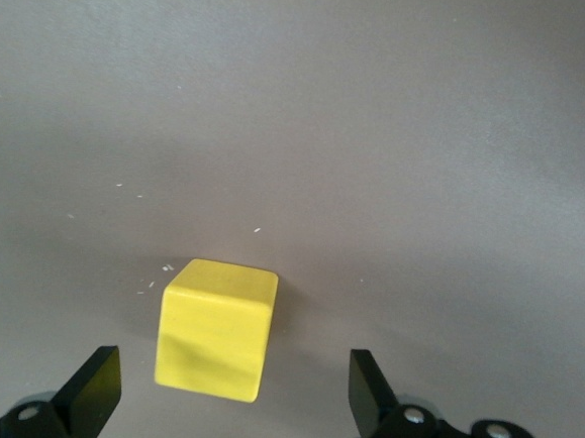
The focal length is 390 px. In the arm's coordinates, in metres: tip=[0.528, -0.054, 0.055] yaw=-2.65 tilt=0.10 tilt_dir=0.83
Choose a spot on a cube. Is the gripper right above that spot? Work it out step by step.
Cube: pixel (216, 329)
Going straight down, the gripper lands at: (241, 348)
Offset right in the picture ≈ -0.011 m
Offset up in the picture ≈ 0.009 m
Picture right, in the arm's axes = (cos(yaw), sin(yaw)) = (cos(-2.65), sin(-2.65)) = (-0.882, -0.472)
Picture up, in the arm's axes = (-sin(yaw), cos(yaw)) = (0.472, -0.882)
Move = offset right × picture right + offset up × picture up = -0.011 × (-0.882, -0.472) + 0.009 × (0.472, -0.882) = (0.014, -0.003) m
New position = tip + move = (0.528, -0.054) + (0.014, -0.003) = (0.542, -0.057) m
Length of the move = √(0.014² + (-0.003)²) = 0.014 m
Lined up (within 0.02 m)? 0.014 < 0.02, so yes
